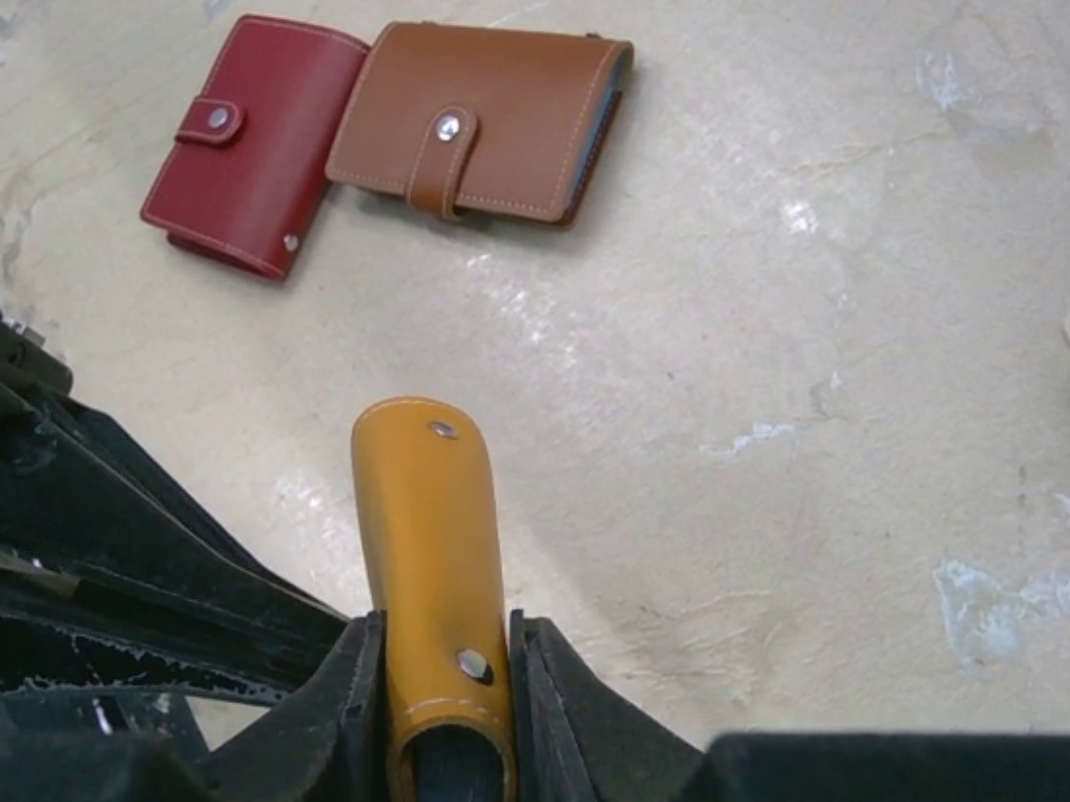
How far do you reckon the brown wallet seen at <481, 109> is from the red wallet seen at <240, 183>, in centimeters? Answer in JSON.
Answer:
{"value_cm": 10.8}
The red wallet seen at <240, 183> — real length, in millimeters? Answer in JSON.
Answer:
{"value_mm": 107}
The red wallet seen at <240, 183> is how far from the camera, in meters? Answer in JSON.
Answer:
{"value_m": 0.353}
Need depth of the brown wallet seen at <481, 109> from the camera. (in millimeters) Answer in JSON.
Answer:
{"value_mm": 317}
